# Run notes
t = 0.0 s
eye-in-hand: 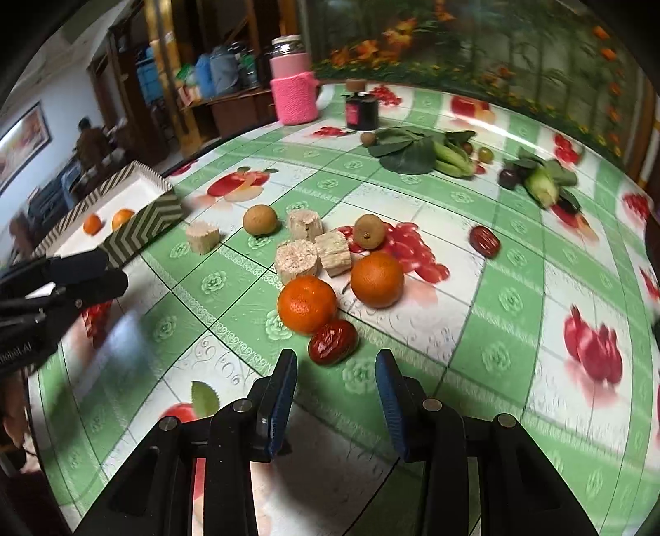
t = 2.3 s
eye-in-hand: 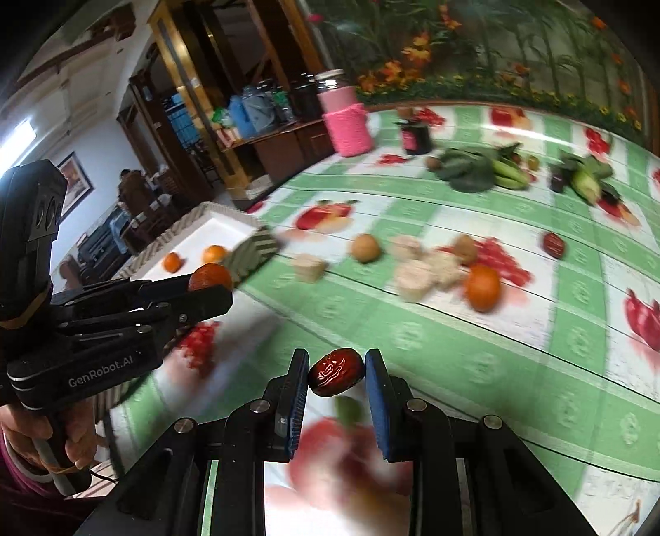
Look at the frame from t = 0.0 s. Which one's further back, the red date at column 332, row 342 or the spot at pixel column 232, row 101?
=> Comparing the red date at column 332, row 342 with the spot at pixel column 232, row 101, the object at greater depth is the spot at pixel column 232, row 101.
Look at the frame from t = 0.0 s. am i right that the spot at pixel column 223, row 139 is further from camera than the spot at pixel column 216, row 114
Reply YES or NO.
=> NO
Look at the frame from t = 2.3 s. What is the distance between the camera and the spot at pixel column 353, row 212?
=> The spot at pixel column 353, row 212 is at a depth of 30 centimeters.
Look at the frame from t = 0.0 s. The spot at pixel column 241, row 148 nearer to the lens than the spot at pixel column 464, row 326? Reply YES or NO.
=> NO
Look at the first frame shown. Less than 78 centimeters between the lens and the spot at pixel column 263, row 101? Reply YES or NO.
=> NO
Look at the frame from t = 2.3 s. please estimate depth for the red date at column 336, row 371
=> The red date at column 336, row 371 appears at a camera distance of 11 centimeters.
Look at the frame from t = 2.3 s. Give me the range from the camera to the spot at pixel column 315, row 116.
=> The spot at pixel column 315, row 116 sits 121 centimeters from the camera.
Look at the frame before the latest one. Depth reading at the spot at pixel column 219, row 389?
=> In camera coordinates, the spot at pixel column 219, row 389 has a depth of 13 centimeters.
